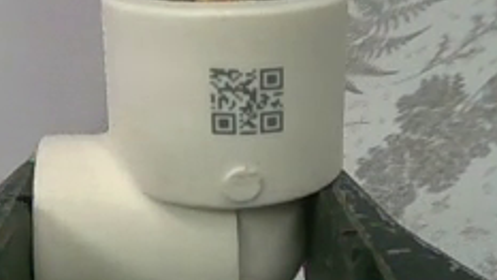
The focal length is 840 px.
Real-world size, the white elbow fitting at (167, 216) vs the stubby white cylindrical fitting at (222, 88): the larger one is the white elbow fitting.
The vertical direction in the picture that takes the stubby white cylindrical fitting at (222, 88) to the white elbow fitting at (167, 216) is down.
